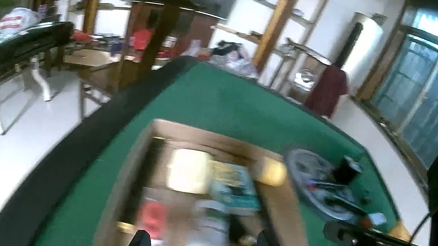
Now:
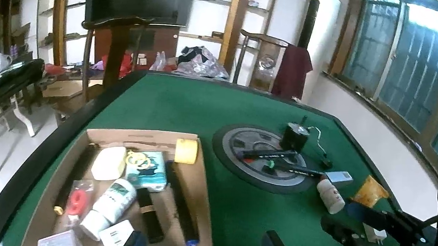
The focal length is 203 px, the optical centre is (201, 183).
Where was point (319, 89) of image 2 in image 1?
[344, 111]
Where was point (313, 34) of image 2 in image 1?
[351, 57]
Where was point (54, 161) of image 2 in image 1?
[104, 150]
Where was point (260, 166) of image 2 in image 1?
[322, 196]
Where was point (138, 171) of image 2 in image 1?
[228, 188]
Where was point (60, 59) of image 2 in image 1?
[89, 27]
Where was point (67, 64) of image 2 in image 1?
[95, 33]
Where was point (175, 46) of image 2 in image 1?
[210, 37]
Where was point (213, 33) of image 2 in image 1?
[252, 32]
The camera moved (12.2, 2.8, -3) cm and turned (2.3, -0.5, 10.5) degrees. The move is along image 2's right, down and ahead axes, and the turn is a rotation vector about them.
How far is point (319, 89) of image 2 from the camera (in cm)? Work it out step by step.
Same point in image 1: (344, 111)
Lens distortion: too large to triangulate
Depth by eye ≈ 168.8 cm
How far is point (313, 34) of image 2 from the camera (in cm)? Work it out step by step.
Same point in image 1: (351, 57)
Lens distortion: too large to triangulate
Depth by eye ≈ 124.1 cm
